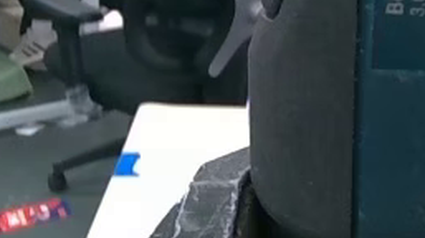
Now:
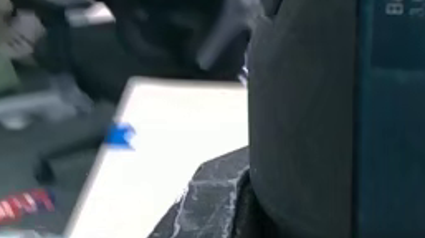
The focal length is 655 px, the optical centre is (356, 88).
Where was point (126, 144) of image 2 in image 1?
[133, 171]
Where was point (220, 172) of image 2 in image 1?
on the gripper
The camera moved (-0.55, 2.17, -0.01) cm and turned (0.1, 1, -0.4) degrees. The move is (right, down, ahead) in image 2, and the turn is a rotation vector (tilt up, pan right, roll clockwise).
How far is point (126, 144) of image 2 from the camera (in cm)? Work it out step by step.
Match in image 1: (133, 171)
Lens distortion: small
With the camera's turn undone = (133, 171) rotated by (-0.1, -1, 0.4) degrees = (120, 171)
Shift in y = 171 - 144 = 27 px
Pixels from centre = 171 - 88 = 83 px
Depth = (focal length * move down - pixels from centre * move ahead) / shift = (655 * 2.17 - 83 * (-0.01)) / 27 = (1421.35 - (-0.83)) / 27 = 1422.18 / 27 = 52.7 cm
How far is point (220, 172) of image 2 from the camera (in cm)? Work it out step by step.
Match in image 1: it moves with the camera, so can't triangulate
Depth ≈ 7.9 cm
